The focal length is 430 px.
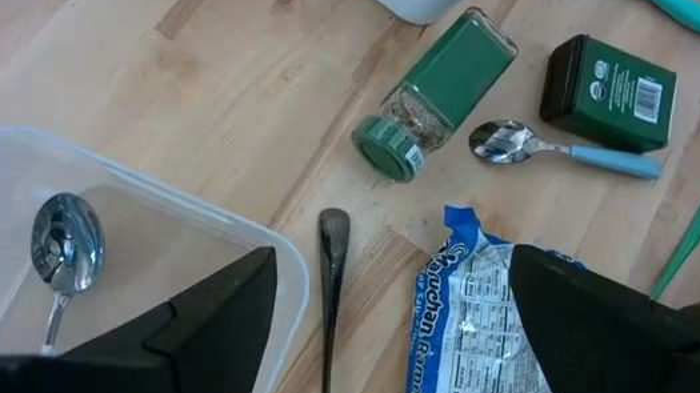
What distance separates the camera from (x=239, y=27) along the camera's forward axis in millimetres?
261

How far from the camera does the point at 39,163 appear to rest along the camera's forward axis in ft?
0.754

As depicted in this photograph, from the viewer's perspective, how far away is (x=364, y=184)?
26.9 centimetres

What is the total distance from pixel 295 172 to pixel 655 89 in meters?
0.253

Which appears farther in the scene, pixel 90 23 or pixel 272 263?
pixel 90 23

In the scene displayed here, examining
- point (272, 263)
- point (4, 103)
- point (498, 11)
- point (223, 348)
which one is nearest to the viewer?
point (223, 348)

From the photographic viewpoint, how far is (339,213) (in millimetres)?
262

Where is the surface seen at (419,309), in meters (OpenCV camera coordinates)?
(0.041, 0.066, 0.254)

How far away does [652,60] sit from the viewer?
33.2 centimetres

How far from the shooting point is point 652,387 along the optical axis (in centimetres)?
6.3

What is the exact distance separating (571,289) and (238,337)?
0.064 m

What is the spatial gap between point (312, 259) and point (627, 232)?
0.231 m

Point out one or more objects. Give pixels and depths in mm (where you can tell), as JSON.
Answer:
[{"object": "metal spoon", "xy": [63, 249], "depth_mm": 204}, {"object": "clear container", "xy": [112, 232]}]

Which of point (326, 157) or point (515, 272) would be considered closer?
point (515, 272)

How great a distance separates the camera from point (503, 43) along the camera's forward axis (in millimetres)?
253

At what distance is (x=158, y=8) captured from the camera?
251 mm

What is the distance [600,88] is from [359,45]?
0.534 ft

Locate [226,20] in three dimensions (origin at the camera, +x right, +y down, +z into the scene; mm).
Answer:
(-75, -106, 259)
